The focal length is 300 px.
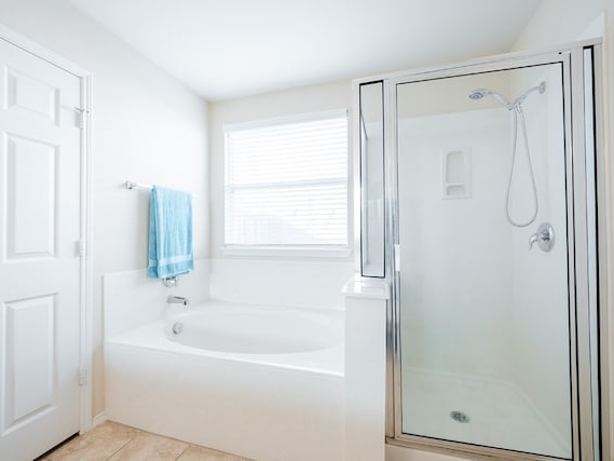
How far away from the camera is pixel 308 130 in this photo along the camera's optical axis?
8.84 ft

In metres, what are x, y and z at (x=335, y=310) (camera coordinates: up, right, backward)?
(-0.68, 0.24, -2.56)

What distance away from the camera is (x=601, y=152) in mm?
1289

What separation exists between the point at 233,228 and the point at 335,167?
1141mm

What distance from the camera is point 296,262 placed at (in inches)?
106

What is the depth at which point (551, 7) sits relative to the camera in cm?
166

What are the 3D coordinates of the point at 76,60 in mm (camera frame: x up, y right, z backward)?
(980, -1338, -1713)

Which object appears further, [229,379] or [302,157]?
[302,157]

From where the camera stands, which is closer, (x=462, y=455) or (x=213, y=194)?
(x=462, y=455)

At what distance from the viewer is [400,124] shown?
1.56 m

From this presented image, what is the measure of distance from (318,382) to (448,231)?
102cm

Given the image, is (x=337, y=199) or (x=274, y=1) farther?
(x=337, y=199)

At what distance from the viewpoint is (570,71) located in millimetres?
1344

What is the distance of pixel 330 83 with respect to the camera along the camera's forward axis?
2.60m

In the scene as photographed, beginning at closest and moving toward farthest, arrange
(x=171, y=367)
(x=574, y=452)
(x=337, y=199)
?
(x=574, y=452) → (x=171, y=367) → (x=337, y=199)

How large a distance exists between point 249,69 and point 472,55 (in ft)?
5.58

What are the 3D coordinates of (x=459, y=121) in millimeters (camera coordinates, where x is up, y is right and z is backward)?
(593, 825, -1639)

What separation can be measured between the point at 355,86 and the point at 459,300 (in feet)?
4.21

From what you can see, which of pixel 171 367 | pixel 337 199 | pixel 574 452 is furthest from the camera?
pixel 337 199

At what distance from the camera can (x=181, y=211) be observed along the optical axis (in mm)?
2435

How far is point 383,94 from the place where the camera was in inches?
61.3

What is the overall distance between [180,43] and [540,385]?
9.68 ft

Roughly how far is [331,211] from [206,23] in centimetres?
160
